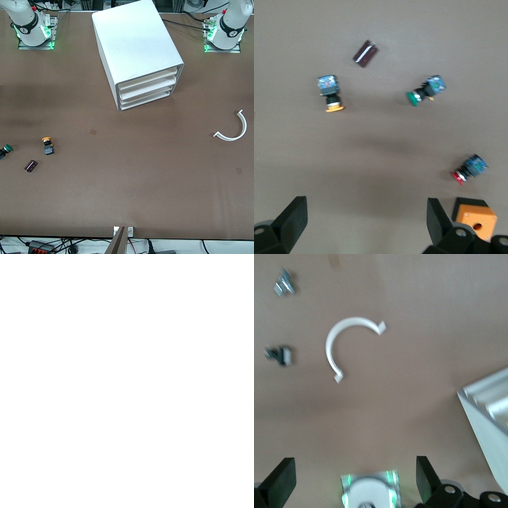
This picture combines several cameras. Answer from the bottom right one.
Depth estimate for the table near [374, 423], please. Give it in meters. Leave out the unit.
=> 0.620
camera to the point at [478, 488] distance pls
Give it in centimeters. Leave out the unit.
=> 71.9
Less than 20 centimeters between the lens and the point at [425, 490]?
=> yes
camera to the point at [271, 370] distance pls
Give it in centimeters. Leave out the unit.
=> 55.5
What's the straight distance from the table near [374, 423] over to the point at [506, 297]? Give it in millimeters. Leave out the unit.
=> 489
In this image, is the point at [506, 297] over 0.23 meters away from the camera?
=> yes
